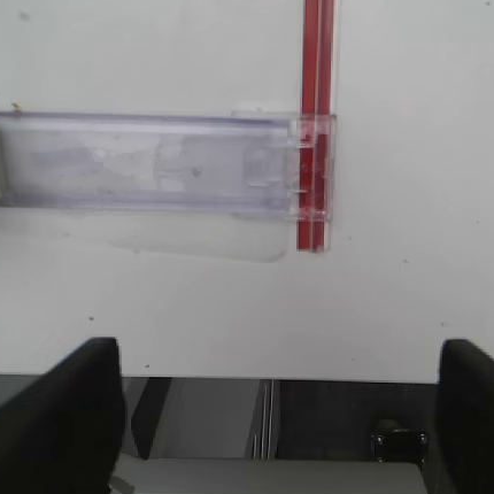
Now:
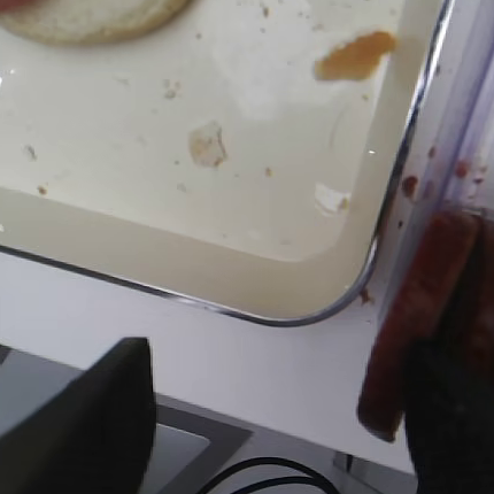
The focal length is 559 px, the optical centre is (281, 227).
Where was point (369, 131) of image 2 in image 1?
out of view
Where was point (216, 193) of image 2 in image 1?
out of view
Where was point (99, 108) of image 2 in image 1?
out of view
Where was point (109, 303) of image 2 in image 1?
out of view
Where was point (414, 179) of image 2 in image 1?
out of view
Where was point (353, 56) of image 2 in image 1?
out of view
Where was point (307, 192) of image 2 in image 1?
out of view
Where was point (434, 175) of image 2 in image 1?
out of view
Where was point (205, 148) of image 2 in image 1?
out of view
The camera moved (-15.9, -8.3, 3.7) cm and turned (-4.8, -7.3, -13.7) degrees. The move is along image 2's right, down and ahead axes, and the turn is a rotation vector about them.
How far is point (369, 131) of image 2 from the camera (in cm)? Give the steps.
Same point in image 1: out of view, so can't triangulate
Depth by eye: about 16.6 cm
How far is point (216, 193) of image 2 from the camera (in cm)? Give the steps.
Same point in image 1: out of view, so can't triangulate
Depth by eye: about 18.3 cm
